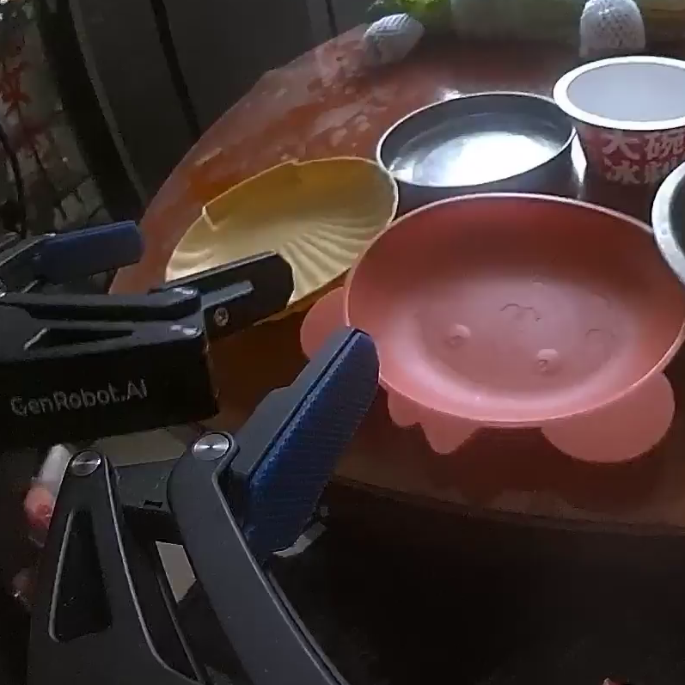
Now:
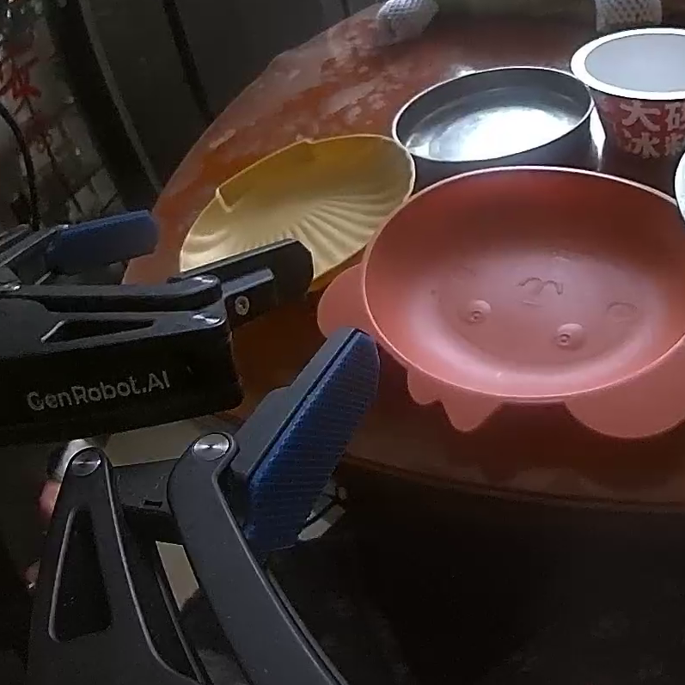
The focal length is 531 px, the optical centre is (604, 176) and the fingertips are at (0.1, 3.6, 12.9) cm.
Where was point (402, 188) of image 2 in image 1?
[385, 212]
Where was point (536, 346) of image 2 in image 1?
[515, 371]
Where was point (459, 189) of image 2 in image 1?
[442, 214]
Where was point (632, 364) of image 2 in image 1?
[607, 390]
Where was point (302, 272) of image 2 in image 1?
[281, 286]
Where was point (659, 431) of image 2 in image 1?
[633, 456]
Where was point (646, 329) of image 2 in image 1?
[622, 356]
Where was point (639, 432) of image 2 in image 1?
[612, 457]
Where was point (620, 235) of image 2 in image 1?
[598, 262]
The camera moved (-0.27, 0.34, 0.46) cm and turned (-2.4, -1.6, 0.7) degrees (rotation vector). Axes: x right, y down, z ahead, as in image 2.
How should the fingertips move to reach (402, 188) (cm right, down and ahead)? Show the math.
In image 1: (385, 212)
Lens distortion: too large to triangulate
Depth by eye ≈ 28.7 cm
Right of the camera ≈ -11.5 cm
Down from the camera ≈ 0.7 cm
From the fingertips = (right, down, depth) − fingertips = (-11.5, 0.7, 28.7) − (0.1, 3.6, 12.9) = (-11.6, -2.9, 15.8) cm
Between the fingers? no
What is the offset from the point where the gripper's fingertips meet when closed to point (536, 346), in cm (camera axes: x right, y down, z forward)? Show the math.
In image 1: (515, 371)
Lens distortion: small
Without the rotation = (515, 371) rotated by (2.4, 1.6, -0.7) degrees = (534, 346)
Parallax in x = 534 − 536 = -2 px, too small to triangulate
Depth by eye ≈ 21.0 cm
Right of the camera ≈ -2.8 cm
Down from the camera ≈ 7.0 cm
From the fingertips = (right, down, depth) − fingertips = (-2.8, 7.0, 21.0) − (0.1, 3.6, 12.9) = (-2.9, 3.4, 8.1) cm
Between the fingers? no
